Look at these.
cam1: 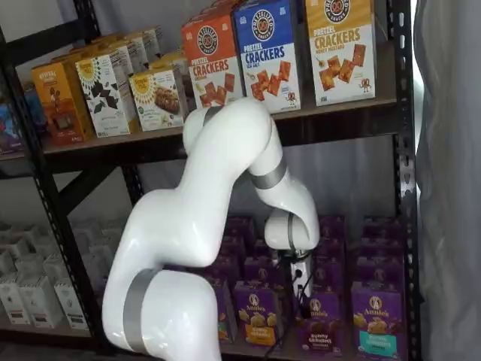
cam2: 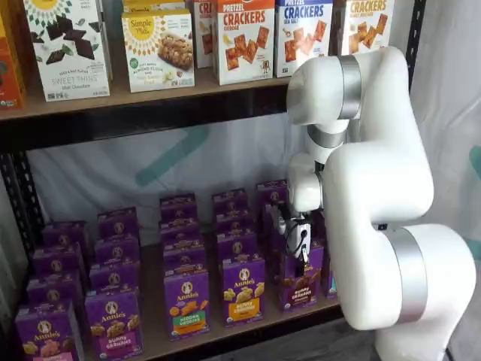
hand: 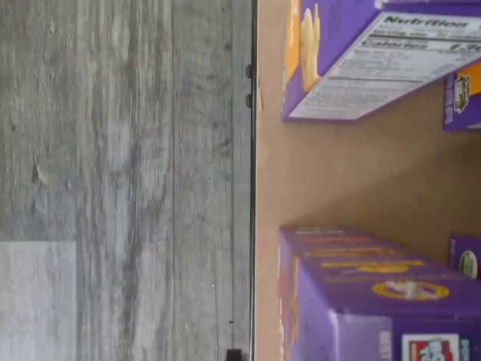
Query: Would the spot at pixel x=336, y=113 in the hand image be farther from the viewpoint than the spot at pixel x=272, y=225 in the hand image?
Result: No
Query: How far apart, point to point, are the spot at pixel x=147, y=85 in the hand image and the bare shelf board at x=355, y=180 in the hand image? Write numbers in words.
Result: Eighteen centimetres
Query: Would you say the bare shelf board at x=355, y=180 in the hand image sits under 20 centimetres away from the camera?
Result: No
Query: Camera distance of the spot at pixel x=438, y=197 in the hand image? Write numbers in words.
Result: Thirty centimetres
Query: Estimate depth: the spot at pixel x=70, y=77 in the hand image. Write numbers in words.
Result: Thirty-seven centimetres
